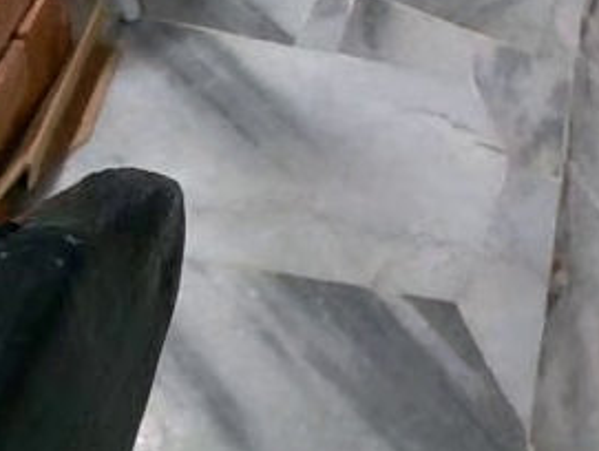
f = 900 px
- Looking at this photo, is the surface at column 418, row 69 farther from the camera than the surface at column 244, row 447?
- yes
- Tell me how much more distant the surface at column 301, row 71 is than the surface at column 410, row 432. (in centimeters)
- 21.8 centimeters
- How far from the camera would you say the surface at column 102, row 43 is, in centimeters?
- 106.7 centimeters
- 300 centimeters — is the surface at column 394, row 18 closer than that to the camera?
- yes
